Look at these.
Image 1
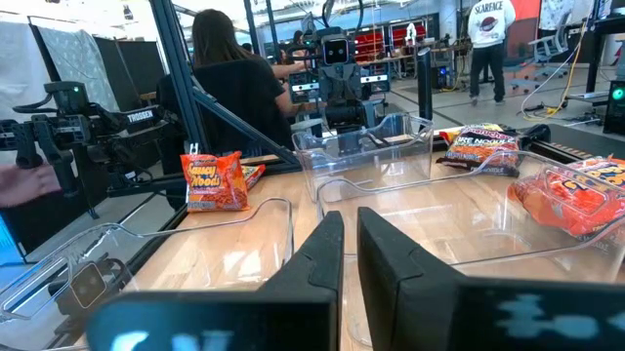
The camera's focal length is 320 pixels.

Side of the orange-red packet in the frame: left.
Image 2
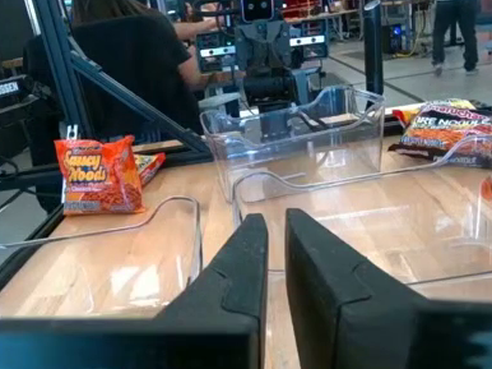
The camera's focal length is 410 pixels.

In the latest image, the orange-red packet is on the left.
